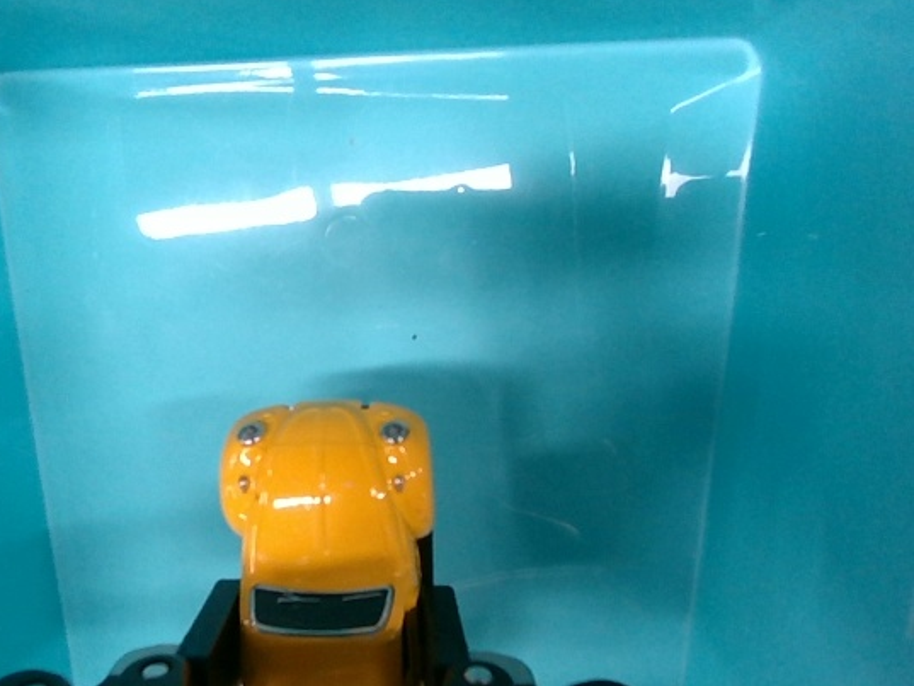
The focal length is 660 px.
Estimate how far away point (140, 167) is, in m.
0.198
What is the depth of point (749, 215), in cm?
17.6
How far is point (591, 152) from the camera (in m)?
0.178
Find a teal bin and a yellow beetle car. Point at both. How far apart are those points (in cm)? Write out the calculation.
Teal bin: at (591, 225), depth ≈ 18.3 cm
Yellow beetle car: at (325, 480), depth ≈ 13.6 cm
Offset across the image ≈ 9.6 cm
Depth offset = 18.3 - 13.6 = 4.7 cm
Straight-line distance = √(offset across the image² + depth offset²) = √(9.6² + 4.7²) = 10.7 cm
